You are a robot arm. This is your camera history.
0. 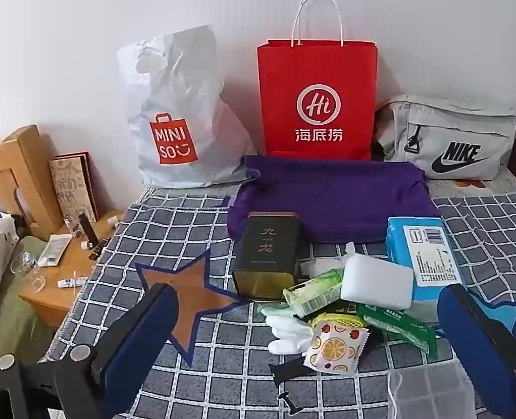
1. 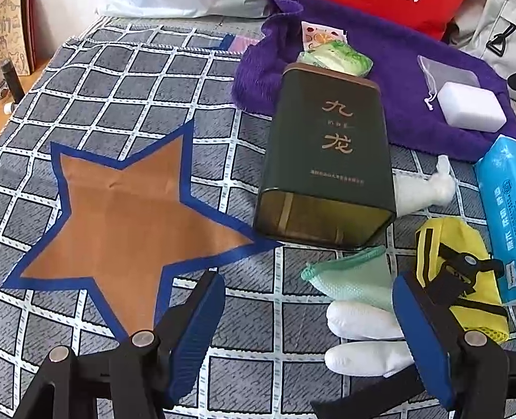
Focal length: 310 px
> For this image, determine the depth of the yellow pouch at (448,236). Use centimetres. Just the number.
19.8
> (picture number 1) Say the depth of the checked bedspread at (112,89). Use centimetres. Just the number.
26.6
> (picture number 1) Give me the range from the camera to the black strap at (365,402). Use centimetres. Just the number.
15.4
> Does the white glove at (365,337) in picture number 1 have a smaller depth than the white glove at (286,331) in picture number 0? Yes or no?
Yes
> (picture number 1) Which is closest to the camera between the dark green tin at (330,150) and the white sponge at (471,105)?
dark green tin
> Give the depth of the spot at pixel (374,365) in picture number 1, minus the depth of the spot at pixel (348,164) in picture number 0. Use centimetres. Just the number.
-46.7
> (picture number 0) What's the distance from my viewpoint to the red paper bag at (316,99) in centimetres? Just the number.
56.6
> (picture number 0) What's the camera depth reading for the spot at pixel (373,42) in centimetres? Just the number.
58.4
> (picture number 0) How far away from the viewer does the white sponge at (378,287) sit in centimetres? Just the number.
31.6
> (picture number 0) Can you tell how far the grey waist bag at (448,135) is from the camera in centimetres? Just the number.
54.9
